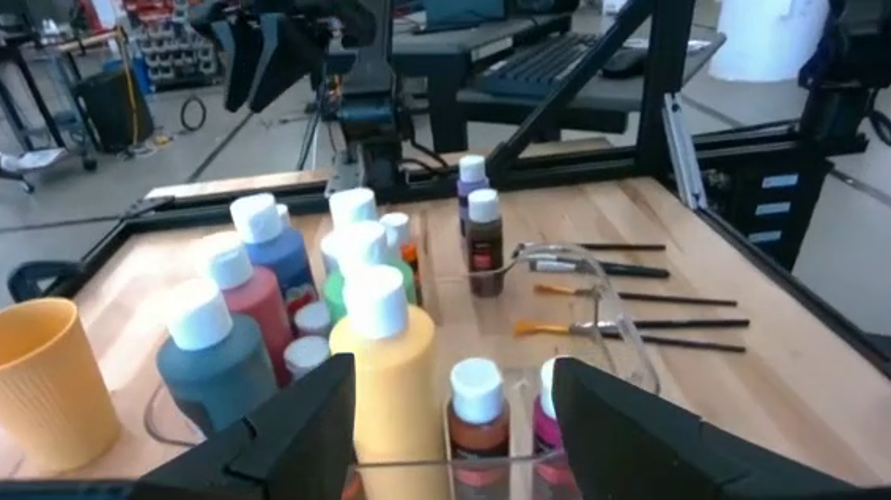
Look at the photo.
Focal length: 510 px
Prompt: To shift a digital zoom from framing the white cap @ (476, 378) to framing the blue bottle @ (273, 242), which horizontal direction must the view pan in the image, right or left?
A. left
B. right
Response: A.

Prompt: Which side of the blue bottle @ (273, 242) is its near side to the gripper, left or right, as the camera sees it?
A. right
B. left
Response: A.

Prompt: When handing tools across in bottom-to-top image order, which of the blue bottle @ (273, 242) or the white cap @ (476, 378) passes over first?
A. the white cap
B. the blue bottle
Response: A.

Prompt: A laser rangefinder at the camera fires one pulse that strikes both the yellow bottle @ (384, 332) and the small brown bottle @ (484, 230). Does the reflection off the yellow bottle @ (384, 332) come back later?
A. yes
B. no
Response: B.

